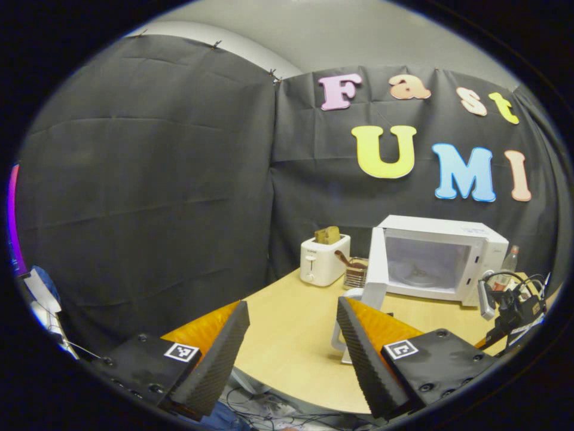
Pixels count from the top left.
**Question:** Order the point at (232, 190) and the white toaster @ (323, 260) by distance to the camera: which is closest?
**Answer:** white toaster @ (323, 260)

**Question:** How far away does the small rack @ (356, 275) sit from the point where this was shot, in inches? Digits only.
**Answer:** 24.3

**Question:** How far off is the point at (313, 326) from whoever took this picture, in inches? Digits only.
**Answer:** 17.1

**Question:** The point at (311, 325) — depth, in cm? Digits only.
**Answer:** 43.9

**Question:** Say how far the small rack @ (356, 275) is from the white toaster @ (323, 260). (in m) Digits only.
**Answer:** 0.137

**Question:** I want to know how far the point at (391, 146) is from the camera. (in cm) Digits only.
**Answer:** 85.1

